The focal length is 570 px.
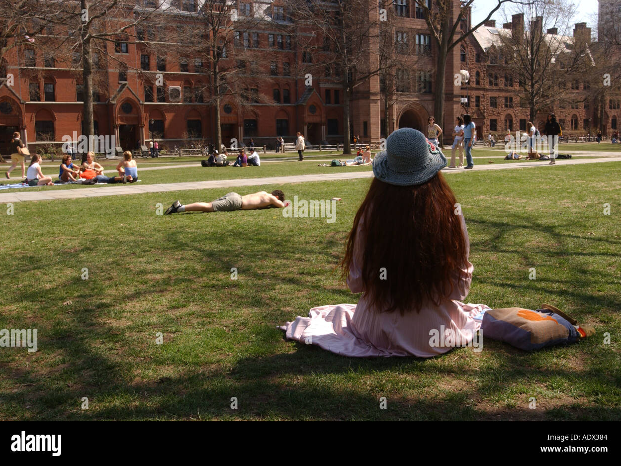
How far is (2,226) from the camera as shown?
9910mm

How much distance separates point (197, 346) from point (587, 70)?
76080 millimetres

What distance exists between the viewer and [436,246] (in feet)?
12.6

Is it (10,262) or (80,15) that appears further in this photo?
(80,15)

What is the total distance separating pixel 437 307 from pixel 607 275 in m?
2.91

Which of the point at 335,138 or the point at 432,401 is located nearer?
the point at 432,401

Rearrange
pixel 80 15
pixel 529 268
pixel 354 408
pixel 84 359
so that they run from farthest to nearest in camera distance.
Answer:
1. pixel 80 15
2. pixel 529 268
3. pixel 84 359
4. pixel 354 408

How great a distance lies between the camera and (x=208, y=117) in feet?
203

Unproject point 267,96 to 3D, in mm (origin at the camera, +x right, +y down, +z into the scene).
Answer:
(-4626, -14615, 60490)

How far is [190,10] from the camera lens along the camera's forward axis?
49.5m

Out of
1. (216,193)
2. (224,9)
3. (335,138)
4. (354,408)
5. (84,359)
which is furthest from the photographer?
(335,138)

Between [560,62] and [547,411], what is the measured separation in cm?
7350

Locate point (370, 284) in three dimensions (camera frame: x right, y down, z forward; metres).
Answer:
(0.43, 0.37, 4.04)

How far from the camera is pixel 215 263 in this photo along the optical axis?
699cm

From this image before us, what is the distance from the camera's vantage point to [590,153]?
31832 mm

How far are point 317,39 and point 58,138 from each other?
2776 cm

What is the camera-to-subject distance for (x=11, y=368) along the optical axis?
13.1ft

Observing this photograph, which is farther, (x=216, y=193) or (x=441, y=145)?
(x=441, y=145)

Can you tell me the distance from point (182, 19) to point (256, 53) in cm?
988

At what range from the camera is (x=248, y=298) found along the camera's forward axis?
558 cm

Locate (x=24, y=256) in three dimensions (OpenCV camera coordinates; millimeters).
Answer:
(-3822, 312, 7558)

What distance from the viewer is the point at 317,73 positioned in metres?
62.3
